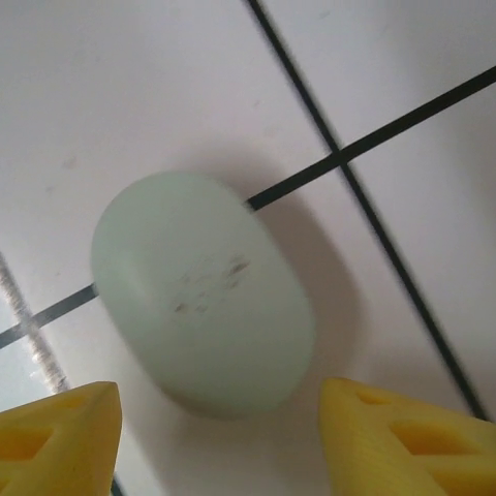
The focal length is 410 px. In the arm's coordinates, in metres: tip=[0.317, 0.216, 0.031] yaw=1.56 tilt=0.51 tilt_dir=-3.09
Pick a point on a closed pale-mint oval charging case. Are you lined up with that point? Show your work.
Closed pale-mint oval charging case: pixel (200, 295)
Where the gripper would land: (219, 403)
Error right in the picture ≈ -0.003 m
Error up in the picture ≈ 0.025 m
Picture right, in the arm's axes = (cos(yaw), sin(yaw)) = (cos(1.56), sin(1.56)) = (0.011, 1.000)
Picture up, in the arm's axes = (-sin(yaw), cos(yaw)) = (-1.000, 0.011)
Move = error right × picture right + error up × picture up = -0.003 × (0.011, 1.000) + 0.025 × (-1.000, 0.011) = (-0.025, -0.003) m
Target = tip + move = (0.317, 0.216) + (-0.025, -0.003) = (0.292, 0.213) m
Length of the move = √((-0.025)² + (-0.003)²) = 0.025 m
Lined up (within 0.02 m)? 0.025 ≥ 0.02, so no
